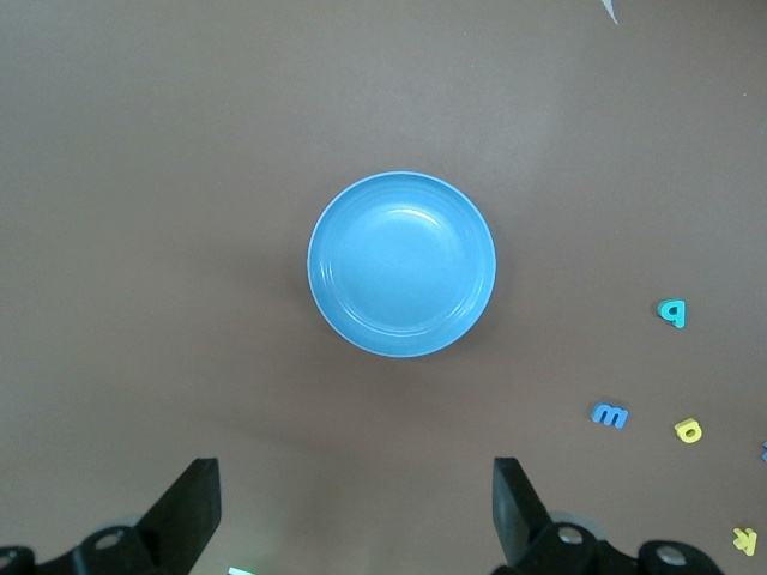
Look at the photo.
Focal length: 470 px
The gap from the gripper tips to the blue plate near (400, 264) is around 352 mm.
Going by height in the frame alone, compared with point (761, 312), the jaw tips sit lower.
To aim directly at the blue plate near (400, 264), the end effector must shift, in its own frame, up.
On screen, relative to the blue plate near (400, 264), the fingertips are lower.
